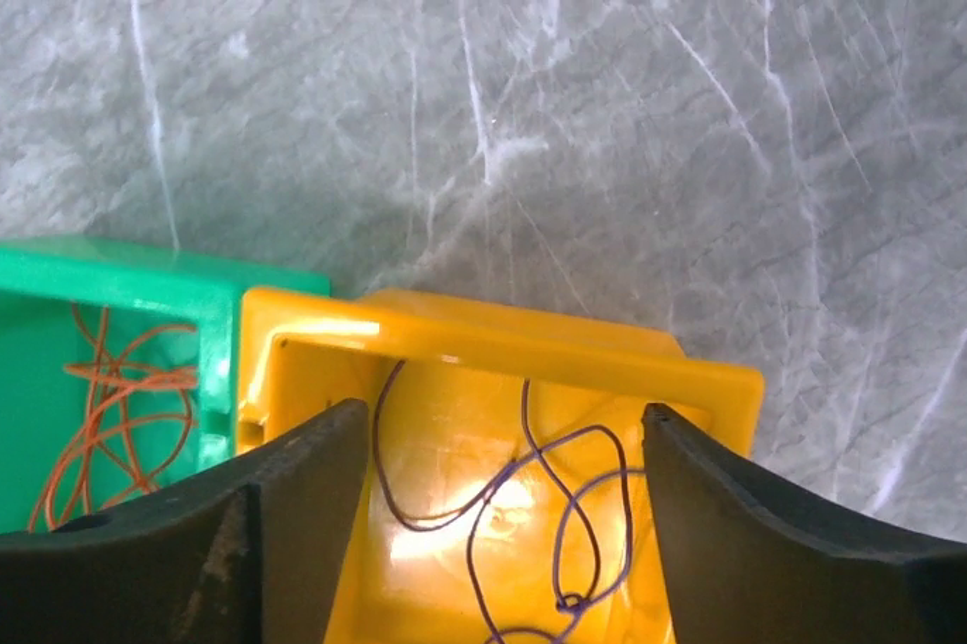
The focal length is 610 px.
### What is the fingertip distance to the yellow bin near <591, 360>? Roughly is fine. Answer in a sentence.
The fingertips are 3 centimeters from the yellow bin near <591, 360>.

